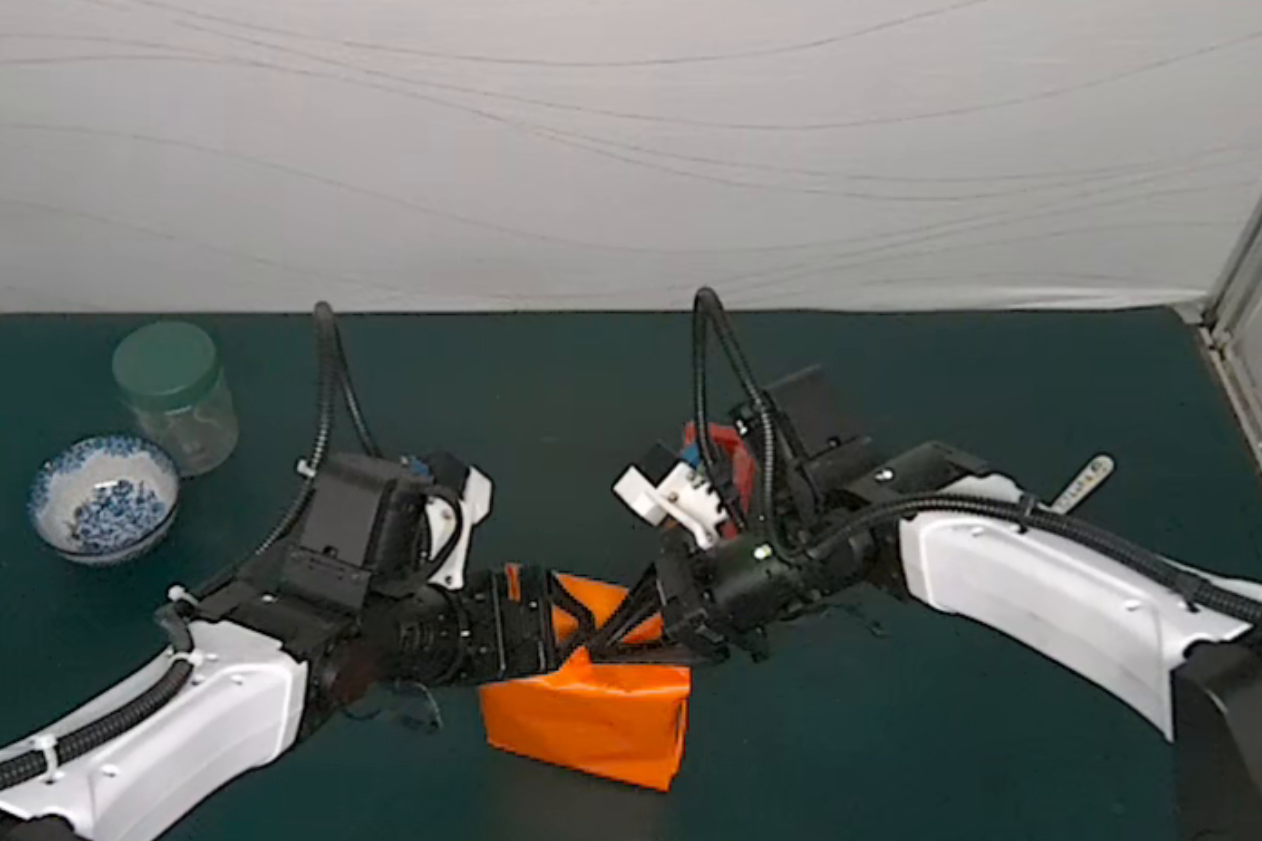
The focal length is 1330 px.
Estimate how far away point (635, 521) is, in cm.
87.4
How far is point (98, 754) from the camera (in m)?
0.52
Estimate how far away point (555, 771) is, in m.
0.94
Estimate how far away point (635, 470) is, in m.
0.88
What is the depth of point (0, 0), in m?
1.02
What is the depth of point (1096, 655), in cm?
58.6
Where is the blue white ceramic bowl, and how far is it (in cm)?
(104, 499), 109.5 cm
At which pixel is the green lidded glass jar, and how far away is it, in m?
(171, 376), 1.056 m
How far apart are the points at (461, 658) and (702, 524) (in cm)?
17.3
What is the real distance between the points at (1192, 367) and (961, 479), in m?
0.67
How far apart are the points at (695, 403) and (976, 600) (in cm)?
26.7
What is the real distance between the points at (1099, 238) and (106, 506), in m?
0.91
